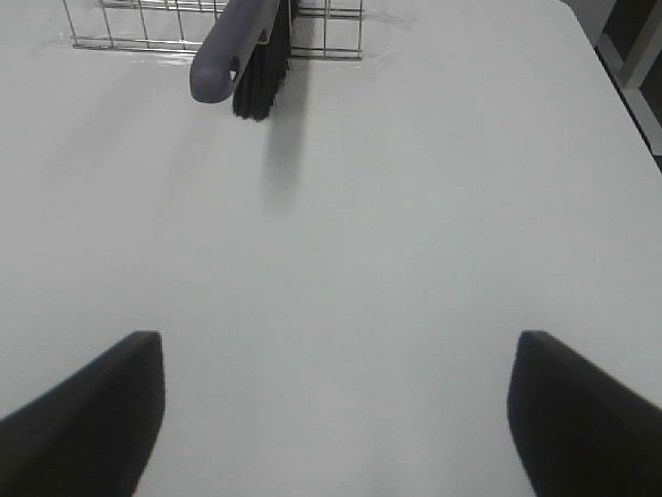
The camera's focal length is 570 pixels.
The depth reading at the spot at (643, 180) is 19 in.
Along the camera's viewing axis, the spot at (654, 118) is 67 in out.
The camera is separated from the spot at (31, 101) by 21 in.
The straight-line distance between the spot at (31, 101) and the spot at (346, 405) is 16 in.
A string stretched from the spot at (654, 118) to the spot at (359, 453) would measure 69 in.
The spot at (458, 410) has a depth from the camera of 14 in.
